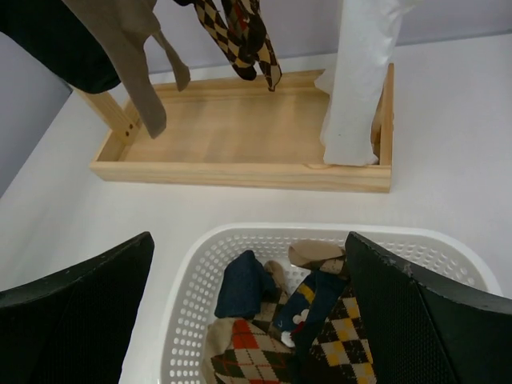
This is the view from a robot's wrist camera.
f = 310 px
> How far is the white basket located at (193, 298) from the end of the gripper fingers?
303 millimetres
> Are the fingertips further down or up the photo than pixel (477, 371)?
up
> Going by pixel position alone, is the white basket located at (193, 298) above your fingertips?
no
